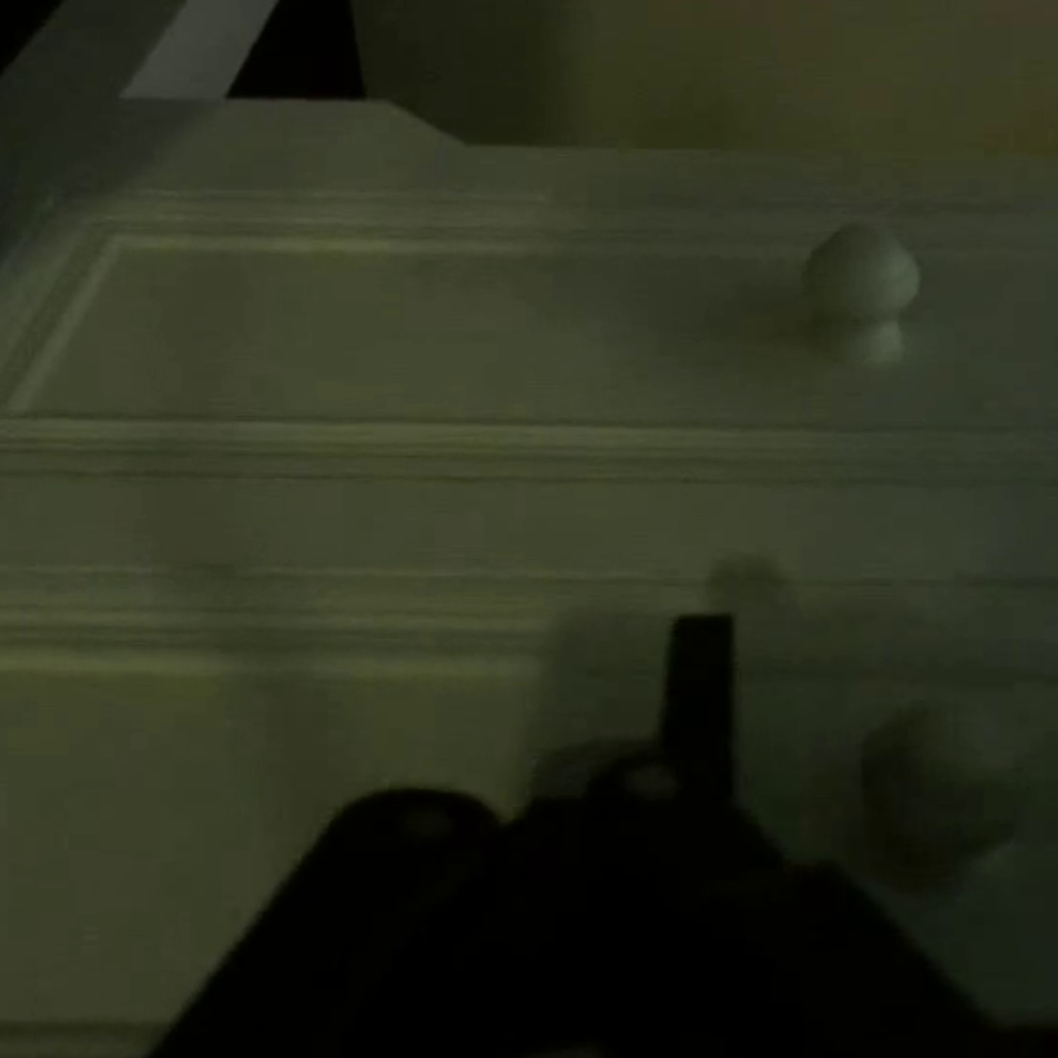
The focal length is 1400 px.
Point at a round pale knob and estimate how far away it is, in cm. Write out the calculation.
Pixel: (856, 275)
Opposite edges: (841, 356), (874, 225)
Size in pixels = √((874 − 841)² + (356 − 225)²) = 135 px
Physical size ≈ 2.2 cm
Distance = focal length × physical size ÷ size in pixels = 1400 × 2.2 ÷ 135 = 22.8 cm
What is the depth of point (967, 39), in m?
0.595
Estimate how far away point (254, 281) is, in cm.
25.0
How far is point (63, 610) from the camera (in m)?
0.190
